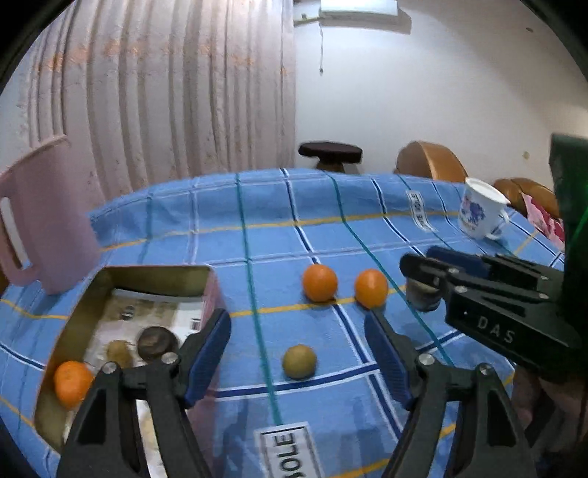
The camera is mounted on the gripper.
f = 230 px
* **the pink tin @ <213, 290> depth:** 16.8 cm
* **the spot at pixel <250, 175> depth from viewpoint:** 35.5 cm
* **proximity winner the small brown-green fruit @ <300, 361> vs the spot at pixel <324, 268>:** the small brown-green fruit @ <300, 361>
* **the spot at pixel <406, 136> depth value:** 209.9 cm
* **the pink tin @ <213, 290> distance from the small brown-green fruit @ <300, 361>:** 8.6 cm
